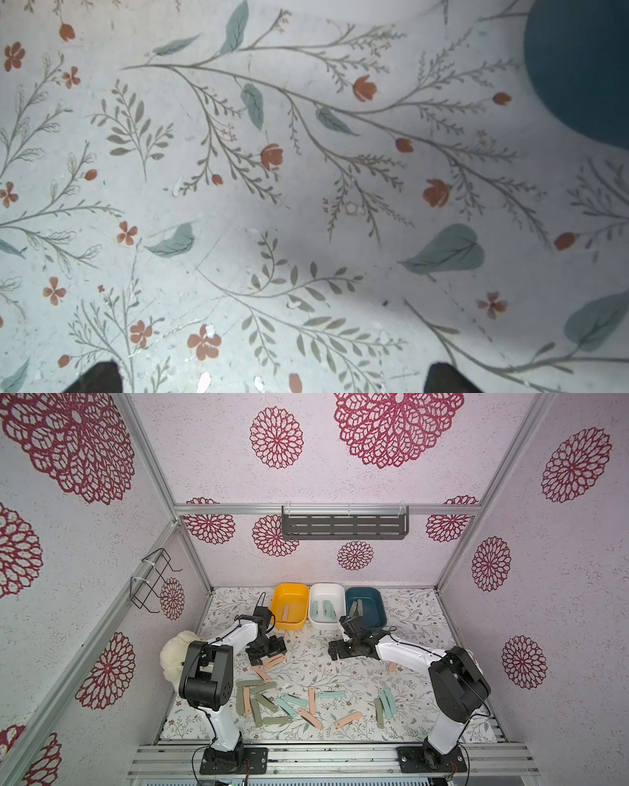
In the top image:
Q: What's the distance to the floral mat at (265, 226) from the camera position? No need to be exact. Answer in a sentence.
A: In this image, the depth of the floral mat at (265, 226) is roughly 6 in.
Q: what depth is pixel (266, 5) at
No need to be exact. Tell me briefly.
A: The distance between the lens and pixel (266, 5) is 7 in.
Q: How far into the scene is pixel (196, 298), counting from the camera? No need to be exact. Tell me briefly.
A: The depth of pixel (196, 298) is 6 in.
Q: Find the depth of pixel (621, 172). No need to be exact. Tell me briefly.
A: From the lens, pixel (621, 172) is about 6 in away.
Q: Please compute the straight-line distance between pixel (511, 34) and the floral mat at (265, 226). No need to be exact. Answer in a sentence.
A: From pixel (511, 34) to the floral mat at (265, 226) it is 5 in.
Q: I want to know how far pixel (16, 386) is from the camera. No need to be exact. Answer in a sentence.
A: From the look of it, pixel (16, 386) is 6 in from the camera.
